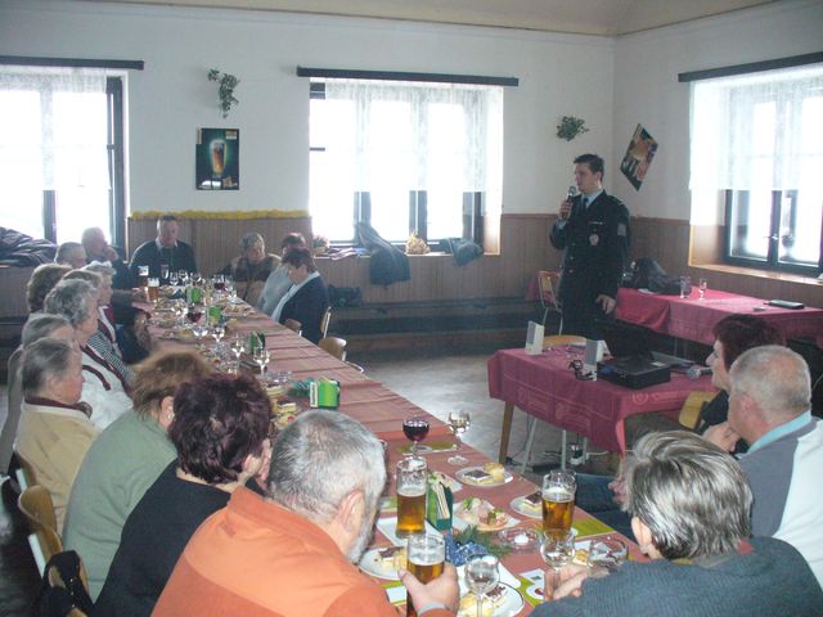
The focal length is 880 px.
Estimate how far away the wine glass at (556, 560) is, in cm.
192.8
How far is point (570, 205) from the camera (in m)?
5.335
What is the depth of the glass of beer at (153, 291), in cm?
627.4
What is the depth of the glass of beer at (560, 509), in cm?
222.1
